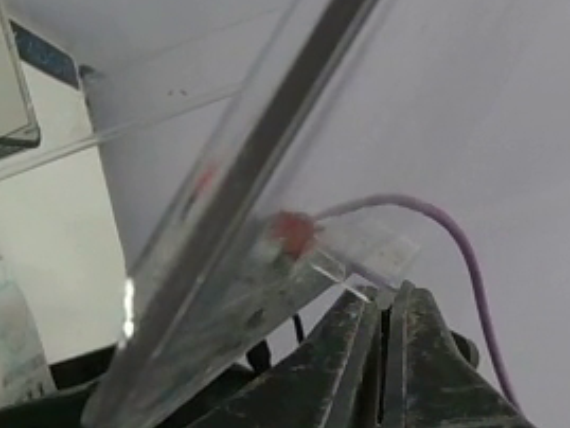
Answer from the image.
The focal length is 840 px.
How far into the scene is point 64,85, counting from the camera? about 731 mm
Find the depth of point 174,30. about 779 mm
How much further from the lens than point 5,291 is point 43,272? about 129 mm
Do you think point 1,314 or point 467,426 is closer to the camera? point 467,426
